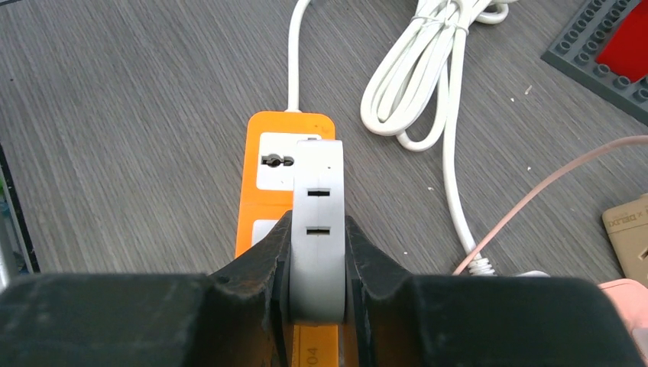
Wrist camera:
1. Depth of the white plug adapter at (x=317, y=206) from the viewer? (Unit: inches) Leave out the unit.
4.2
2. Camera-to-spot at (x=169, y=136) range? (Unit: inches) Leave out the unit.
7.8
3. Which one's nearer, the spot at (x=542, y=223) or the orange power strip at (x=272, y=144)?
orange power strip at (x=272, y=144)
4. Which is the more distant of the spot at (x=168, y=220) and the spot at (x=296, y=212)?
spot at (x=168, y=220)
